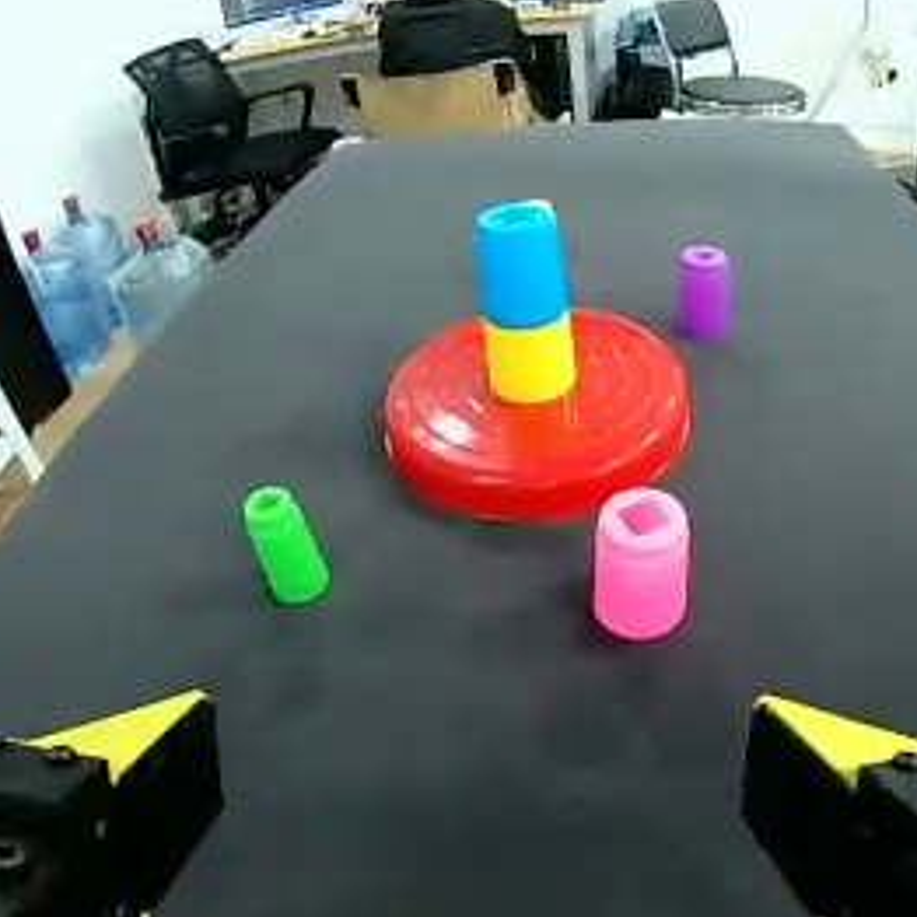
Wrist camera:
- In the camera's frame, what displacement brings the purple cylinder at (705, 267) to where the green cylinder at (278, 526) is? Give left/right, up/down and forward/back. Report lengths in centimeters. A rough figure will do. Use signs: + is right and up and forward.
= -23, -15, -12
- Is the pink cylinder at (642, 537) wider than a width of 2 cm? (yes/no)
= yes
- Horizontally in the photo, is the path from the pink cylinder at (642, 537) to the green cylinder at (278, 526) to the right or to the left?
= left
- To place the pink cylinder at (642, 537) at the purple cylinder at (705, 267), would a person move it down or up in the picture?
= up
